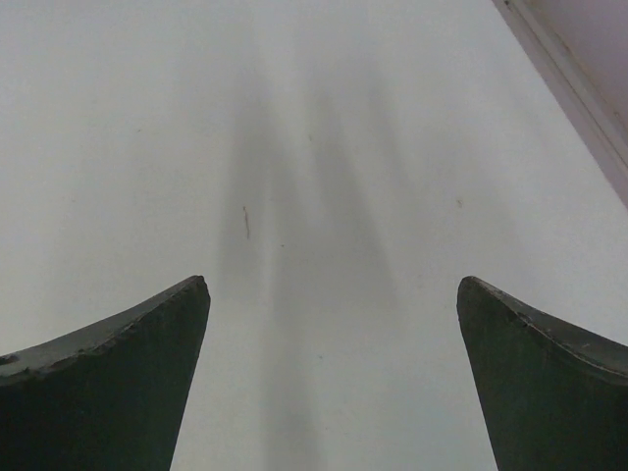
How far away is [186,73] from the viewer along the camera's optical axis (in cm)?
36.1

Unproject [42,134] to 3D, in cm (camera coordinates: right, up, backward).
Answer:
(-20.8, 7.7, -33.1)

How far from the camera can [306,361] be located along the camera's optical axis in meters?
0.228

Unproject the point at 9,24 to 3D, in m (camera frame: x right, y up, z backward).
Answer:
(-0.292, 0.203, -0.414)

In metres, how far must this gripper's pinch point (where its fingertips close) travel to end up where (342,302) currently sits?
0.098

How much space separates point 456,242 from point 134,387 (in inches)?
8.26

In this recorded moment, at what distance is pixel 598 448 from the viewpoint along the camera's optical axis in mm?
68

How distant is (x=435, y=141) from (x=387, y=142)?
1.38 inches

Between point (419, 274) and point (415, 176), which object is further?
point (415, 176)

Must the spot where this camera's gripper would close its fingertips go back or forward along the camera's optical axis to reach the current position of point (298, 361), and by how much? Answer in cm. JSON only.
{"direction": "forward", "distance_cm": 7.9}

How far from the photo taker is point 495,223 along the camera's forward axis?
0.266 meters

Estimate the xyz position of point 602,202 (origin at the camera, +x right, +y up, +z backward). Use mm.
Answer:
(192, 22, -270)

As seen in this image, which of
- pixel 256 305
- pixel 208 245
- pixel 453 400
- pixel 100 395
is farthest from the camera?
pixel 208 245

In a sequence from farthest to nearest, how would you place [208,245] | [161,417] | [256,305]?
[208,245] → [256,305] → [161,417]

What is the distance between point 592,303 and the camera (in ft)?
0.766

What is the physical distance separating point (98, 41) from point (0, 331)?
0.273 metres

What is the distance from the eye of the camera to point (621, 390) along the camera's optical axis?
0.201ft

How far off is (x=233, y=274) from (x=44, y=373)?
185 mm

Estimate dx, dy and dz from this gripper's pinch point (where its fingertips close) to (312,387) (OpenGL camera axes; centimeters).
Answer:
(-0.6, -6.1, -7.1)

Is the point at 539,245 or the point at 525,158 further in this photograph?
the point at 525,158

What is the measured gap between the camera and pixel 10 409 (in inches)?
2.44

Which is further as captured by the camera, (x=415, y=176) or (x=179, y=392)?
(x=415, y=176)

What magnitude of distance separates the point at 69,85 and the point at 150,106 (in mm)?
81

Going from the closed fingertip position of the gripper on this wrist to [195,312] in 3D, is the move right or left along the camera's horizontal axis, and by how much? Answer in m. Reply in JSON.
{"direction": "left", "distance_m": 0.044}

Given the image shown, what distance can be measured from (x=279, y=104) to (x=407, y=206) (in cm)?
13.6

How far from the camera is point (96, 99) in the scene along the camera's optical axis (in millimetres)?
350

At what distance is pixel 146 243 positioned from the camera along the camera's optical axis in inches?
10.75
